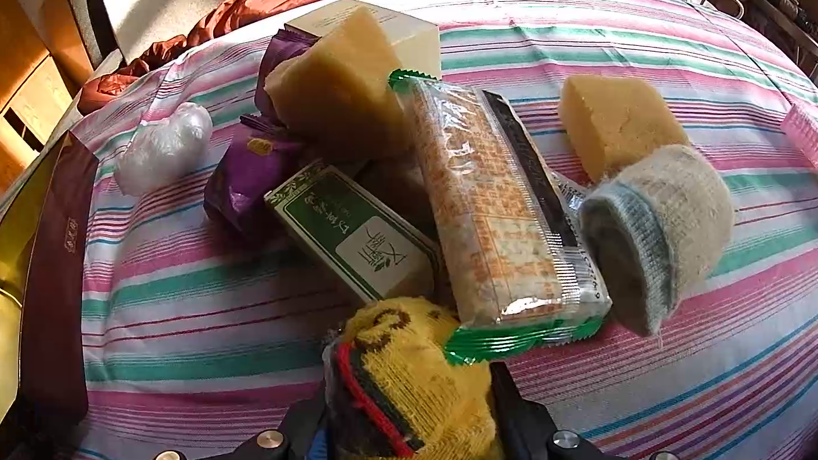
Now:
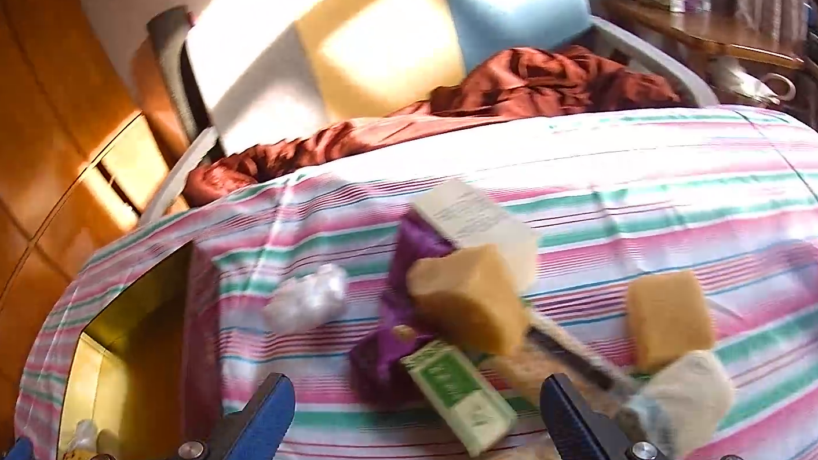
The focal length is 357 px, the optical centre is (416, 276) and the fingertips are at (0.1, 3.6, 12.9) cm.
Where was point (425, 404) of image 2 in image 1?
[297, 242]
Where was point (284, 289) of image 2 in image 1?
[137, 140]
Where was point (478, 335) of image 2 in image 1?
[351, 124]
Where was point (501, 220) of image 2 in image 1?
[391, 19]
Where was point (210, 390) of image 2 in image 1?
[73, 288]
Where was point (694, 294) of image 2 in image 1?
[654, 97]
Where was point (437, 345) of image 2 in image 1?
[312, 168]
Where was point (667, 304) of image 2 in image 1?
[619, 101]
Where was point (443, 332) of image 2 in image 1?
[311, 140]
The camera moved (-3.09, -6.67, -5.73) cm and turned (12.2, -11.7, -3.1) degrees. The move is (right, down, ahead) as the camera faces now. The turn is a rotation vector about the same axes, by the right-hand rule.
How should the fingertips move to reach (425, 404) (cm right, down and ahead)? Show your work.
In image 1: (297, 242)
Lens distortion: too large to triangulate
Depth by eye ~ 22.4 cm
Right of the camera ~ 0.6 cm
Down from the camera ~ 8.4 cm
Offset = (right, down, depth) - fingertips = (0.6, 8.4, 22.4) - (0.1, 3.6, 12.9) = (0.5, 4.8, 9.5) cm
Is that point where the fingertips would close? no
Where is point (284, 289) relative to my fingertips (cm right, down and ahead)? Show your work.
In image 1: (137, 140)
Lens distortion: too large to triangulate
Depth by eye ~ 26.7 cm
Right of the camera ~ -10.4 cm
Down from the camera ~ 1.0 cm
Offset = (right, down, depth) - fingertips = (-10.4, 1.0, 26.7) - (0.1, 3.6, 12.9) = (-10.5, -2.6, 13.8) cm
Is that point where the fingertips would close? no
